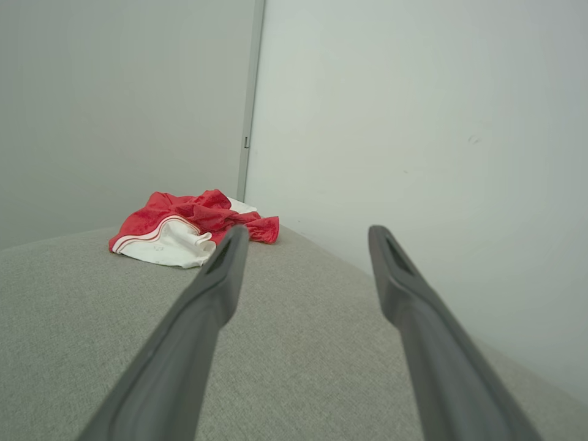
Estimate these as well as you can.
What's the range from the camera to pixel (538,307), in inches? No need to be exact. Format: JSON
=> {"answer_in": 19}
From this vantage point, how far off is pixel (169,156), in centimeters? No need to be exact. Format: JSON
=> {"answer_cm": 83}
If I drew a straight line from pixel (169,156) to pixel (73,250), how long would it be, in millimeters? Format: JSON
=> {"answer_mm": 455}
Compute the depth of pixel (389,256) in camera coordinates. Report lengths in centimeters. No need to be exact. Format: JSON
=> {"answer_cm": 9}
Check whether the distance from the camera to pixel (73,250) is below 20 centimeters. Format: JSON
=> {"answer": false}
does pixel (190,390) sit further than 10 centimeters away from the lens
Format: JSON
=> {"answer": false}
